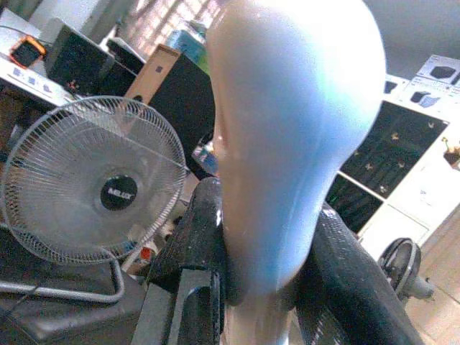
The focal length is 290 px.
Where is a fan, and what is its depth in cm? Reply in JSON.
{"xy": [95, 174], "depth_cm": 73.8}
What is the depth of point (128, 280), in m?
0.976
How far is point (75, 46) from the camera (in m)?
1.010
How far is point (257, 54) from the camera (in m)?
0.064
